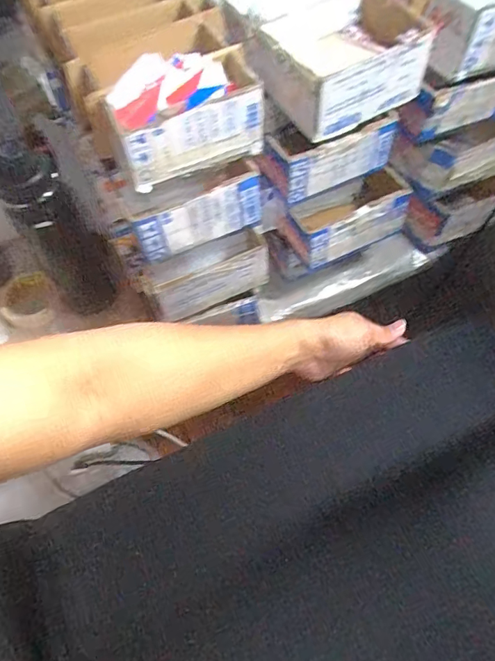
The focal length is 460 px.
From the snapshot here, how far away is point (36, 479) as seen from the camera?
815 millimetres

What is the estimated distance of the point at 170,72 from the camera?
49.3cm

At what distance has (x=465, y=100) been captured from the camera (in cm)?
58.6

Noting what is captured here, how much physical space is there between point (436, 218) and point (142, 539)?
1.876ft

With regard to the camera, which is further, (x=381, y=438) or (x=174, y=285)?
(x=174, y=285)

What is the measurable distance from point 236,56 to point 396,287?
45.2 centimetres

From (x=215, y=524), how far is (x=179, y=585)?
0.06 metres

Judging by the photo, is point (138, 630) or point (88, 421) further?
point (138, 630)

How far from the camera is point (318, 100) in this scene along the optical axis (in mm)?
495

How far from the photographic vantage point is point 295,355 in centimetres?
46.5

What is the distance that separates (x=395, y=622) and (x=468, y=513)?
0.399 feet

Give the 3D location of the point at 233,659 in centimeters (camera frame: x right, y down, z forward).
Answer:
(-1.3, 29.6, 41.8)

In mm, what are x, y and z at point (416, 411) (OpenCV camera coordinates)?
(179, 86, 493)

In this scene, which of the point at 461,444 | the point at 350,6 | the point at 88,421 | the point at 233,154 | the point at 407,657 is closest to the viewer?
the point at 88,421

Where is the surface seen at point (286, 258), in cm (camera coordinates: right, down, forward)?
(5.7, -10.7, 68.8)

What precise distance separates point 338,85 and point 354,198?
0.21 metres

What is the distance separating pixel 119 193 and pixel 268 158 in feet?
0.60

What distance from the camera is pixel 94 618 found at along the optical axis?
42.6 cm

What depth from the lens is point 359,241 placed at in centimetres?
63.8

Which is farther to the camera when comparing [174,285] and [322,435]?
[174,285]

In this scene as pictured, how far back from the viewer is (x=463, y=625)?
412 millimetres

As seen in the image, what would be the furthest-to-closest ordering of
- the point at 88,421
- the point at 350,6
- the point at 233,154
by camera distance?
the point at 350,6 > the point at 233,154 > the point at 88,421

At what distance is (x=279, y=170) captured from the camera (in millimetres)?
562
